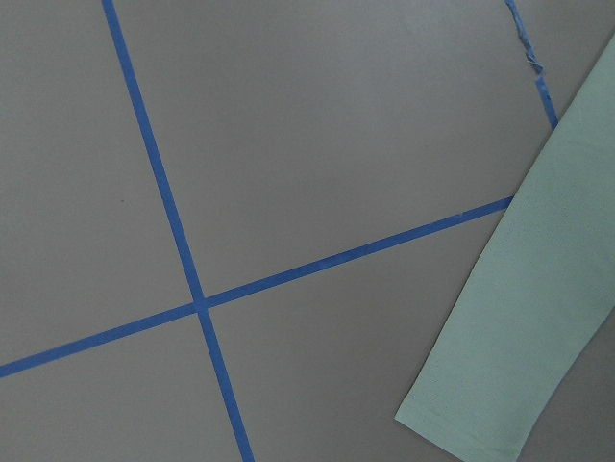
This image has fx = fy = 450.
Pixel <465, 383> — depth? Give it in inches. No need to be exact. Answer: 17 in
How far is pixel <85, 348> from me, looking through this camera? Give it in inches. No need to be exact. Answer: 16 in
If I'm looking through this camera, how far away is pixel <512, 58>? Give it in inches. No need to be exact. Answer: 19 in
